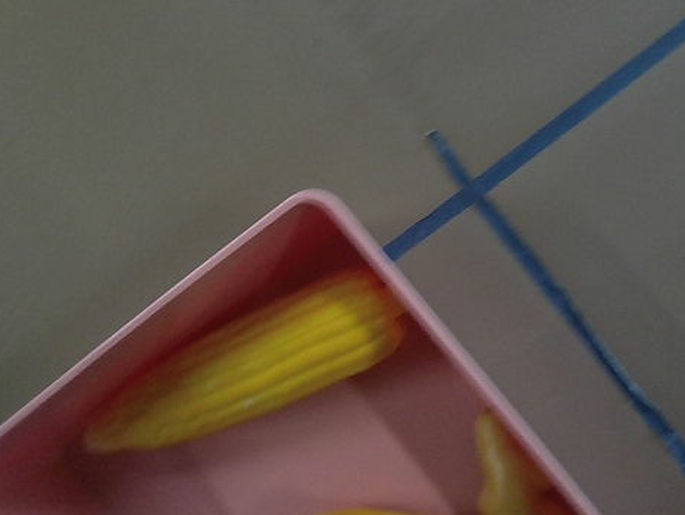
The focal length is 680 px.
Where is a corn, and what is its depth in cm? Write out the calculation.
Location: (318, 337)
Endpoints: (220, 329), (261, 416)
Size in the image = √((261 - 220)² + (416 - 329)²) = 96 px
Physical size ≈ 4.8 cm
Depth = focal length · physical size / size in the image = 680 · 4.8 / 96 = 34.0 cm
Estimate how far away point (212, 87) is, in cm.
38.3
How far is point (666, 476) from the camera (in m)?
0.356
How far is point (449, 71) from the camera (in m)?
0.368
